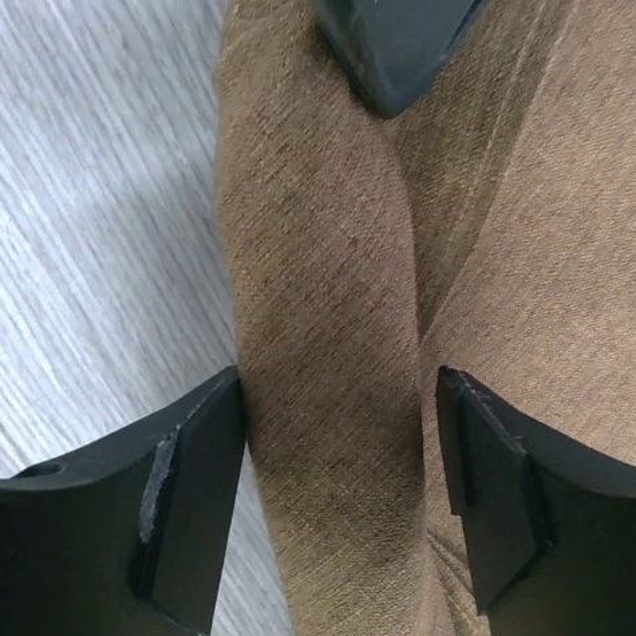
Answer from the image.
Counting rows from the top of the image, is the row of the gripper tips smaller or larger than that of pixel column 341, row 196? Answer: larger
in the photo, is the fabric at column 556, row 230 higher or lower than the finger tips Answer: higher
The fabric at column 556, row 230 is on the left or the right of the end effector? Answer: right
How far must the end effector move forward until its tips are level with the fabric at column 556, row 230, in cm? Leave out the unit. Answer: 4.4
